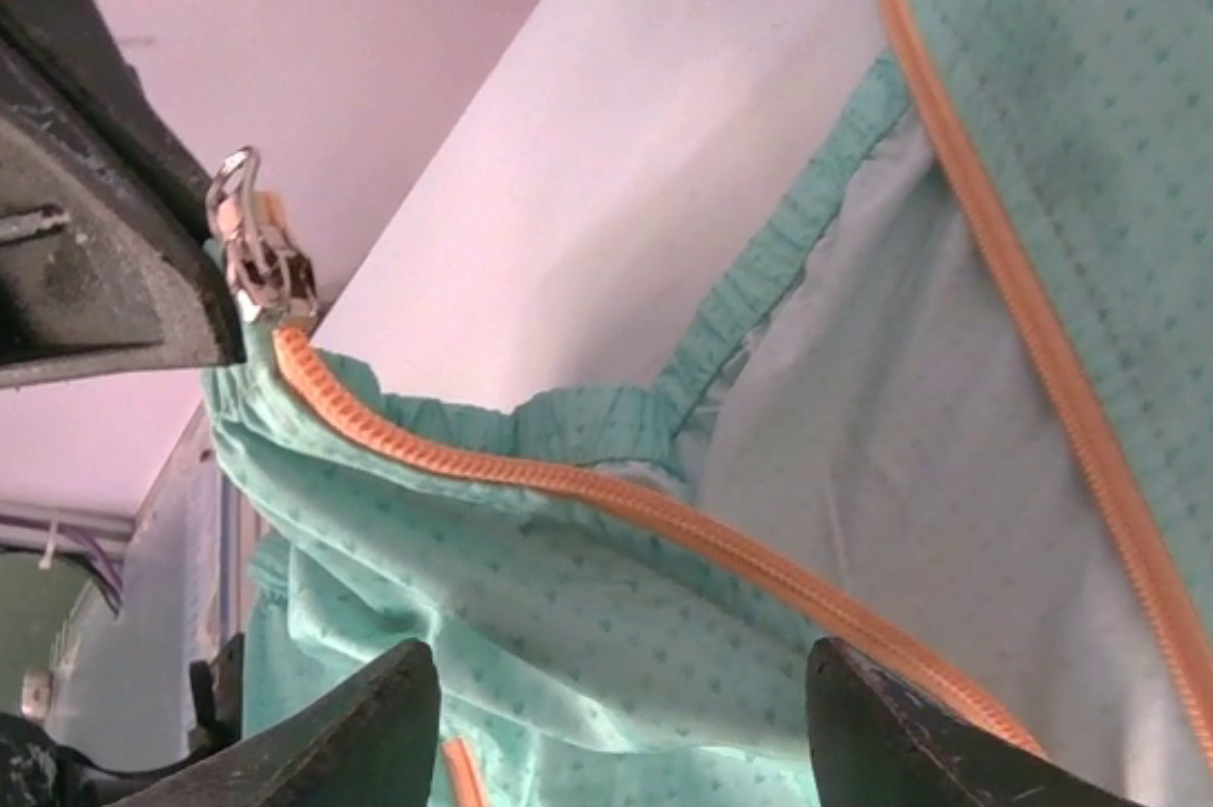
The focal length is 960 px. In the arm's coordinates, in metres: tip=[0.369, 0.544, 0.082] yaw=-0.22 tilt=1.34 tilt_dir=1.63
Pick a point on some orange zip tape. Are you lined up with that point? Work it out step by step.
Orange zip tape: pixel (652, 518)
Where the gripper would land if lowered vertically: (727, 669)
Offset right in the image ≈ 0.003 m
Offset up in the image ≈ 0.022 m
Image right, in the arm's axes = (cos(yaw), sin(yaw)) = (cos(-0.22), sin(-0.22)) = (0.976, -0.218)
Image up, in the arm's axes = (-sin(yaw), cos(yaw)) = (0.218, 0.976)
Move = offset right × image right + offset up × image up = 0.003 × (0.976, -0.218) + 0.022 × (0.218, 0.976) = (0.008, 0.021) m
Goal = tip + move = (0.369, 0.544) + (0.008, 0.021) = (0.377, 0.565) m
Distance to move = √(0.008² + 0.021²) = 0.022 m
Lined up (within 0.02 m)? 0.022 ≥ 0.02, so no
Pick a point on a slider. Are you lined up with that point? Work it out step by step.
Slider: pixel (257, 241)
Where the gripper would land if lowered vertically: (727, 669)
Offset right in the image ≈ 0.000 m
Offset up in the image ≈ 0.048 m
Image right, in the arm's axes = (cos(yaw), sin(yaw)) = (cos(-0.22), sin(-0.22)) = (0.976, -0.218)
Image up, in the arm's axes = (-sin(yaw), cos(yaw)) = (0.218, 0.976)
Move = offset right × image right + offset up × image up = 0.000 × (0.976, -0.218) + 0.048 × (0.218, 0.976) = (0.010, 0.047) m
Goal = tip + move = (0.369, 0.544) + (0.010, 0.047) = (0.379, 0.591) m
Distance to move = √(0.010² + 0.047²) = 0.048 m
Lined up (within 0.02 m)? 0.048 ≥ 0.02, so no
